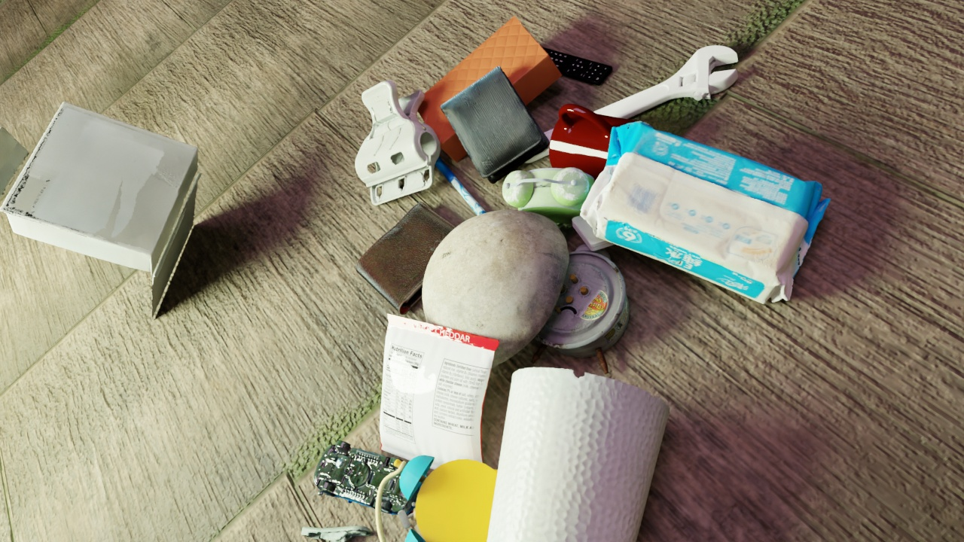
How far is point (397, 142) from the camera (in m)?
0.84
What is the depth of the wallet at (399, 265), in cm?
82.0
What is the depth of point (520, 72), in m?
0.86
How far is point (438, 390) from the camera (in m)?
0.65
